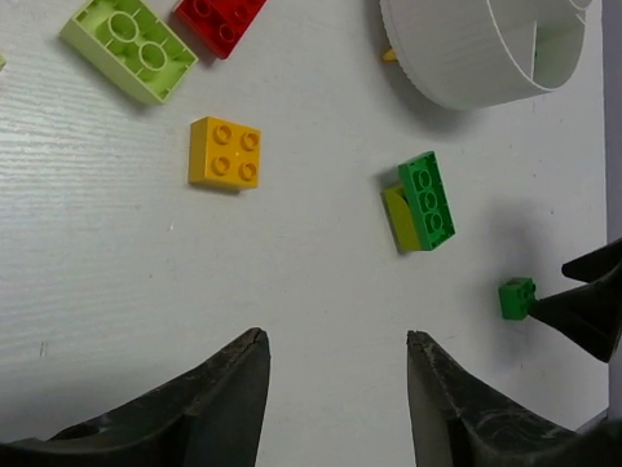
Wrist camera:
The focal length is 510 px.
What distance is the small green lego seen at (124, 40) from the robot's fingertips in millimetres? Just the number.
174
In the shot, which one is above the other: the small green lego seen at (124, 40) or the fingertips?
the small green lego seen at (124, 40)
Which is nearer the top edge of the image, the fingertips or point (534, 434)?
the fingertips
